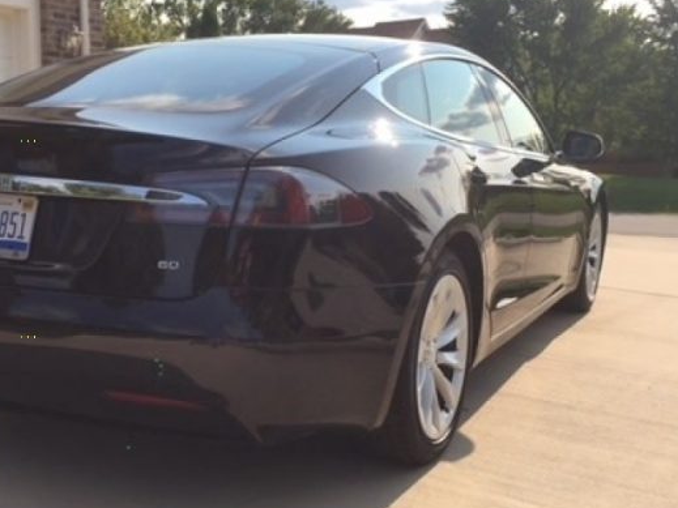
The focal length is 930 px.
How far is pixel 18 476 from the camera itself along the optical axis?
294cm

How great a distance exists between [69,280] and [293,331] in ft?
2.08

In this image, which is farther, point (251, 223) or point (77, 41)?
point (77, 41)

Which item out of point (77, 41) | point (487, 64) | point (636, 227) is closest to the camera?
point (487, 64)

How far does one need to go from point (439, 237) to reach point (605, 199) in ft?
11.9

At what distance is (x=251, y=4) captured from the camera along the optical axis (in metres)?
52.5

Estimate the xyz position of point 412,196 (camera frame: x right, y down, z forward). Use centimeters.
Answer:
(23, -18, 297)

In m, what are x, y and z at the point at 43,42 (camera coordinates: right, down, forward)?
(-3.32, -2.38, 10.29)

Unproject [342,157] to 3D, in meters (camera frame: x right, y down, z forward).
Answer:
(0.01, -0.29, 2.76)

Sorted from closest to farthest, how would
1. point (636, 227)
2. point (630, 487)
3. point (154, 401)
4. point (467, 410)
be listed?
1. point (154, 401)
2. point (630, 487)
3. point (467, 410)
4. point (636, 227)

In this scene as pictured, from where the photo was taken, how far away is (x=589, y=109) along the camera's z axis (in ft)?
132

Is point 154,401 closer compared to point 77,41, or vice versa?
point 154,401

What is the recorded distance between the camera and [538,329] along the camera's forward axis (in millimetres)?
5521

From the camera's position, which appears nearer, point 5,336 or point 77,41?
point 5,336

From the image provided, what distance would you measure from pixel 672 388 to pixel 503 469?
148cm

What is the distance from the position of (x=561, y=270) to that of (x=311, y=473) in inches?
92.0

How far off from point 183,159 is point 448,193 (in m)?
1.09

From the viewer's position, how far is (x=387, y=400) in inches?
112

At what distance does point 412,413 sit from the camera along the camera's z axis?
3010 millimetres

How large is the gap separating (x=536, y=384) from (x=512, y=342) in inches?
33.2

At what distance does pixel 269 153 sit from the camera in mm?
2571

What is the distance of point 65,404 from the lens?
8.37 feet

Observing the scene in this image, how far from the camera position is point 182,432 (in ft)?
8.23
